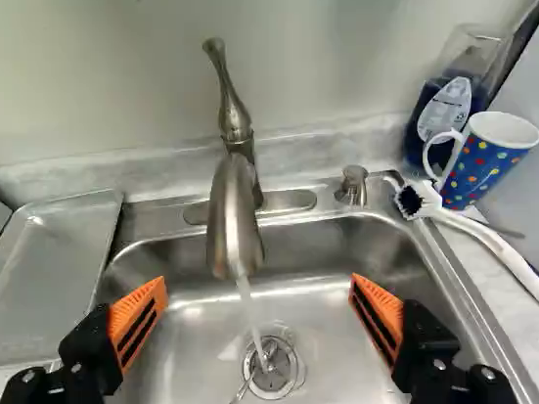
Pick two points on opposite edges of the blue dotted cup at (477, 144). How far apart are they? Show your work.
Real size ≈ 9.4 cm
Edge pixels: (466, 125), (498, 180)
Size in the image = √((498 − 466)² + (180 − 125)²) = 64 px
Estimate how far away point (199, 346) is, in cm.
51.2
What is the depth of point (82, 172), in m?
0.455
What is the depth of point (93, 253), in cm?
41.1
